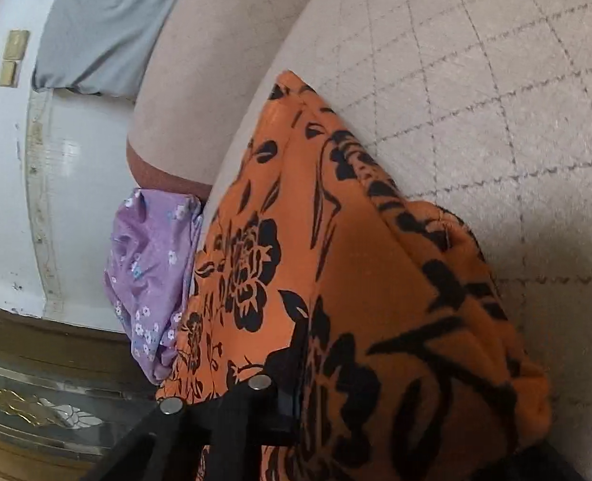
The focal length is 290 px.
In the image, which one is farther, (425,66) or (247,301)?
(247,301)

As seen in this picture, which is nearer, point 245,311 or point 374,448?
point 374,448

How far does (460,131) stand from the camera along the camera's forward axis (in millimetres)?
93

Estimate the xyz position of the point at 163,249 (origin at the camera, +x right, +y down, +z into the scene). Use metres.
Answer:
(-0.250, 0.015, 0.511)

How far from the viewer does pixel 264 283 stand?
0.154 metres

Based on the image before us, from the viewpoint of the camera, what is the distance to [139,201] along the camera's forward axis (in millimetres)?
541

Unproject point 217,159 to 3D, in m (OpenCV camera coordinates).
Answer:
(-0.140, -0.141, 0.490)

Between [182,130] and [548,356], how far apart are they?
529 mm

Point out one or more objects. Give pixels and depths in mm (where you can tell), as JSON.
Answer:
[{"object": "dark carved headboard", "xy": [28, 393]}, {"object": "mattress", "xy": [538, 127], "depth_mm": 64}]

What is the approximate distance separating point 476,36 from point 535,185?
0.076 meters

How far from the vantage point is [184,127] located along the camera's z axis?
44.9 centimetres

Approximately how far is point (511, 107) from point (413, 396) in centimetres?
9.7

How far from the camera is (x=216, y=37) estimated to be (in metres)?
0.363

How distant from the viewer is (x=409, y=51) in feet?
0.405

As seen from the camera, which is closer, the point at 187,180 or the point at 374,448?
the point at 374,448

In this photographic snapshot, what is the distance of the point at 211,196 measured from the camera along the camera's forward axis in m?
0.477

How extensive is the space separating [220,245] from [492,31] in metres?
0.237

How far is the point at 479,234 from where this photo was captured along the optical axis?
0.082m
